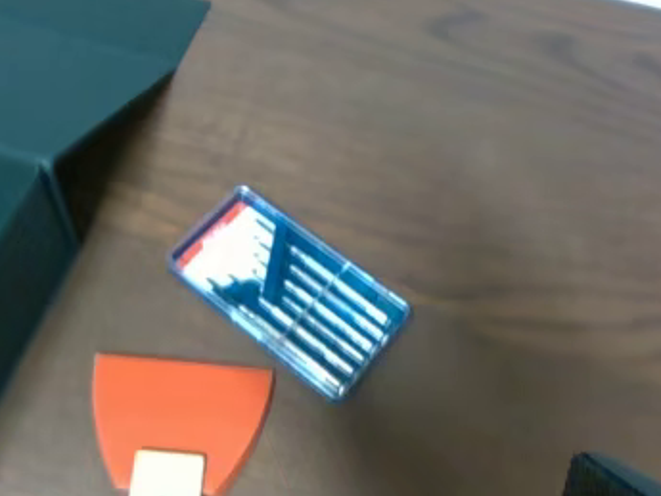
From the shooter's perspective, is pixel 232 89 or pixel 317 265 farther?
pixel 232 89

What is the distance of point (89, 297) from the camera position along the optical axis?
1.145 ft

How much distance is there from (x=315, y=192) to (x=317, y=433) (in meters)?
0.16

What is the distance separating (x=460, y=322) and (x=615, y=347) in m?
0.09

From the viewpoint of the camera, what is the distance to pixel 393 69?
1.590ft

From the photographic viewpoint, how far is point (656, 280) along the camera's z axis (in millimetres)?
420

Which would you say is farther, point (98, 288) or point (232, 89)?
point (232, 89)

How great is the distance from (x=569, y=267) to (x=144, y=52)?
0.33 m

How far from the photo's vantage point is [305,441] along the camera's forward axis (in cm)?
32.8

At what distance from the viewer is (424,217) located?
1.368 ft

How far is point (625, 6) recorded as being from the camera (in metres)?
0.56

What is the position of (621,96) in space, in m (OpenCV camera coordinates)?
(0.219, -0.114, 0.505)

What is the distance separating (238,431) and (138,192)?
6.70 inches

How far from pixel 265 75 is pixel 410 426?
270mm

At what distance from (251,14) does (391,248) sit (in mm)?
229

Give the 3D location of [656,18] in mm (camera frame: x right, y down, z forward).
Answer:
(270, -192, 562)

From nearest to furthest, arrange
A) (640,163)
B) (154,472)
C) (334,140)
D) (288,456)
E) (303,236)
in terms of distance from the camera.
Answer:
(154,472)
(288,456)
(303,236)
(334,140)
(640,163)

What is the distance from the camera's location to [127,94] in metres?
0.39

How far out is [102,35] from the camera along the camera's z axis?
17.76 inches

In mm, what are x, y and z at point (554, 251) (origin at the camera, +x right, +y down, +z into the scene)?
(143, 3, 419)

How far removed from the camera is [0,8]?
17.80 inches

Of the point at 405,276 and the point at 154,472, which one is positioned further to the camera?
the point at 405,276

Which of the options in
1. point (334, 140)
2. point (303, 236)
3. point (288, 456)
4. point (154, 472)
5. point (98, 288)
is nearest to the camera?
point (154, 472)
